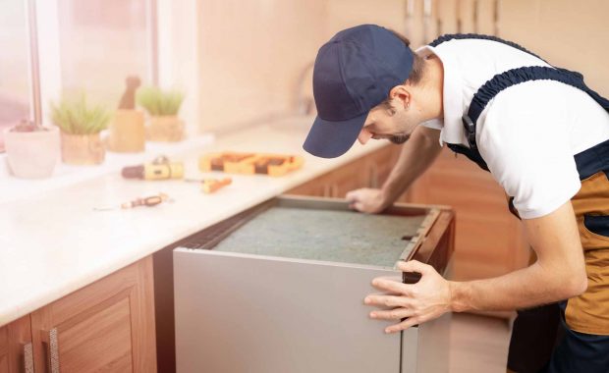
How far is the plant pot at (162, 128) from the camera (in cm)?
245.1
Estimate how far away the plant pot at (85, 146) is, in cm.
207.0
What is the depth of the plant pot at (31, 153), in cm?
188.7
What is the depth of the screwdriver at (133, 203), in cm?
174.0
